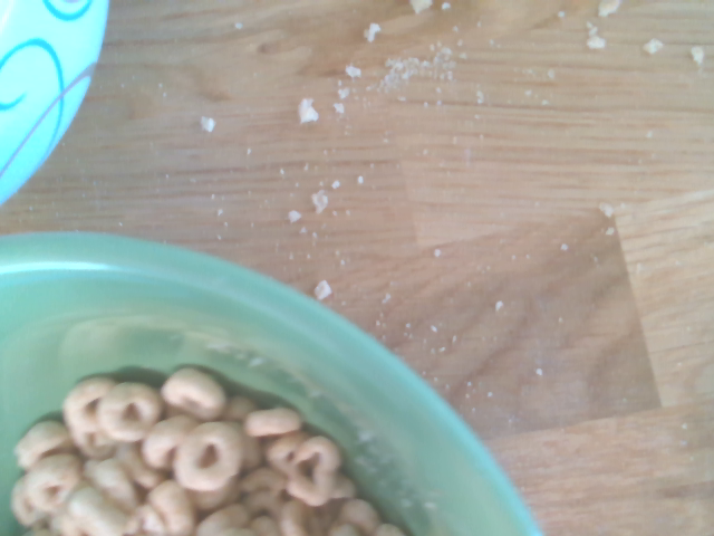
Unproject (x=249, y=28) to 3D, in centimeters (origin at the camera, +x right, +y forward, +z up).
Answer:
(-2.9, 18.0, 6.2)

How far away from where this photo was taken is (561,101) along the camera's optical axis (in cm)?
17.2

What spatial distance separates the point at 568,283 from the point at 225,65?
10.4 centimetres

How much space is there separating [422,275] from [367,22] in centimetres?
6.8

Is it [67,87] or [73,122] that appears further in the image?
[73,122]

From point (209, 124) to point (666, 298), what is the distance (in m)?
0.123

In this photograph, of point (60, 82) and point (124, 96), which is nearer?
point (60, 82)

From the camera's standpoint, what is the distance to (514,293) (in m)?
0.167

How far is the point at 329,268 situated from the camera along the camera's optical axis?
6.75 inches

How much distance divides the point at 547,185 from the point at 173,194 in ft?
0.313

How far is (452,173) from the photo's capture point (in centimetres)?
17.2

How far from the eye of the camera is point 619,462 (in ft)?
0.528

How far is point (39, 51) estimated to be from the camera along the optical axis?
0.126 m

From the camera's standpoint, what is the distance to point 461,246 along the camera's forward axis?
17.0 cm

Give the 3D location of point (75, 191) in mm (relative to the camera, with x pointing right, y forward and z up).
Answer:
(-74, 178, 18)

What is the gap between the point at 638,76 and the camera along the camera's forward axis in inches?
6.73

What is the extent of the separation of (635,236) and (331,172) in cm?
7.7

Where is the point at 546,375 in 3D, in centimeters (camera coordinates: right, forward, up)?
(4.5, 16.5, -2.8)

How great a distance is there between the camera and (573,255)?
16.7 centimetres

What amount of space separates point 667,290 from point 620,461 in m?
0.042
